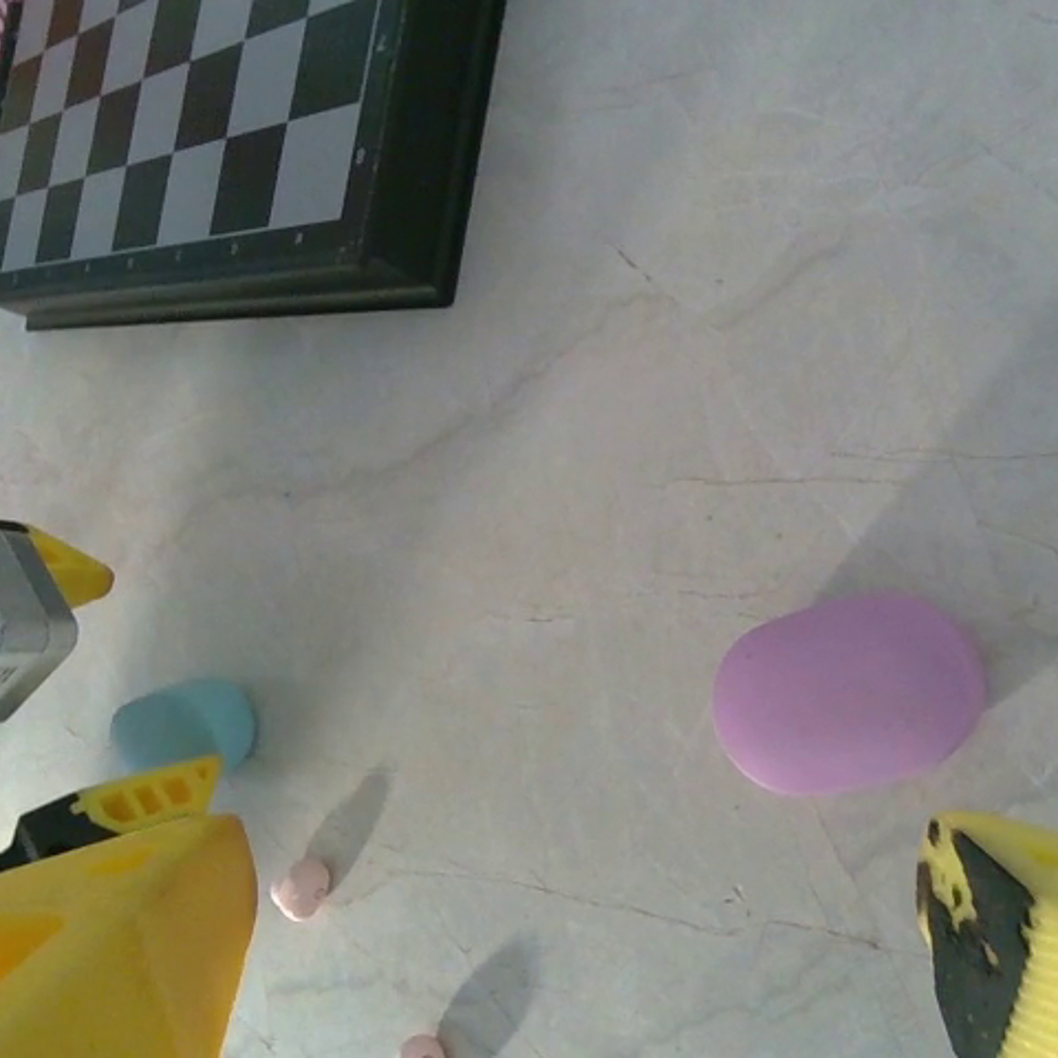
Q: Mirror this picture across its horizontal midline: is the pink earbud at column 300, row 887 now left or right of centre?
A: Left.
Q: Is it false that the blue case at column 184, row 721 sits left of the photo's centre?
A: No.
